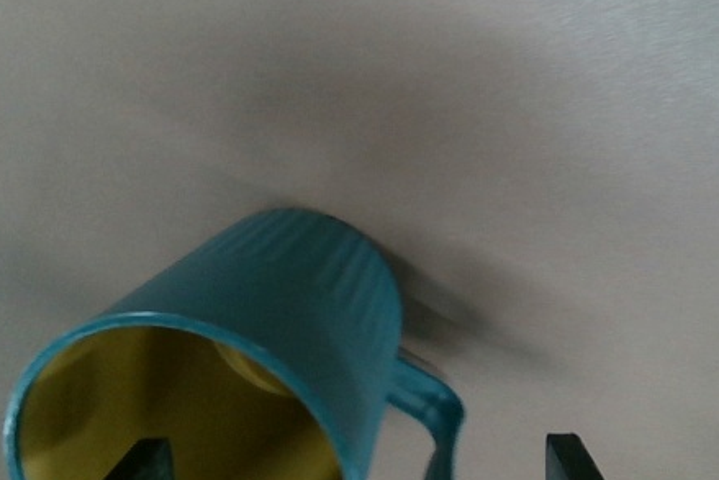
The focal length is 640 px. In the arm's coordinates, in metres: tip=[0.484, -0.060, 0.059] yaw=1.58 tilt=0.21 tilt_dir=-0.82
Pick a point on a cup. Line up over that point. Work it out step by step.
Cup: pixel (254, 354)
Spot straight below the gripper: (360, 447)
Offset right in the picture: about -0.016 m
Offset up in the picture: about 0.038 m
Picture right, in the arm's axes = (cos(yaw), sin(yaw)) = (cos(1.58), sin(1.58)) = (-0.009, 1.000)
Picture up, in the arm's axes = (-sin(yaw), cos(yaw)) = (-1.000, -0.009)
Move = offset right * picture right + offset up * picture up = -0.016 * (-0.009, 1.000) + 0.038 * (-1.000, -0.009) = (-0.038, -0.016) m
Goal = tip + move = (0.484, -0.060) + (-0.038, -0.016) = (0.446, -0.076) m
Distance to move = sqrt((-0.038)^2 + (-0.016)^2) = 0.041 m
Already lined up (within 0.02 m)? 0.041 >= 0.02, so no
